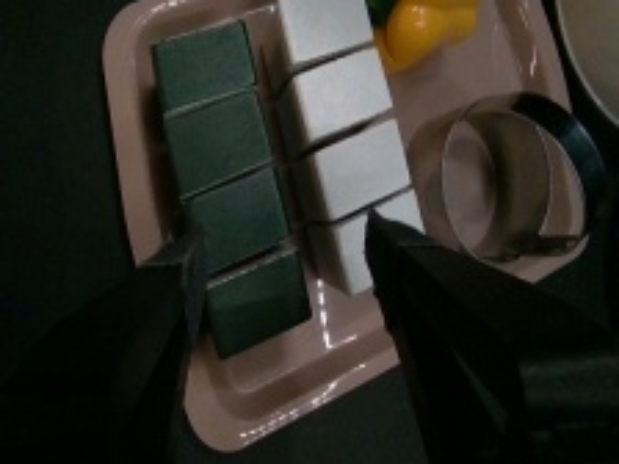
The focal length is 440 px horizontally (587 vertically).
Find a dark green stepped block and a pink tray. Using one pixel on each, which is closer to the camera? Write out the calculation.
Dark green stepped block: at (269, 296), depth ≈ 15.3 cm
Pink tray: at (233, 401), depth ≈ 18.2 cm
Comparison: 15.3 < 18.2
Closer to the camera: dark green stepped block
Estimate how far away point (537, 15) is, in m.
0.208
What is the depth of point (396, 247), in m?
0.119
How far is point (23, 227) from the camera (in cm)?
16.5
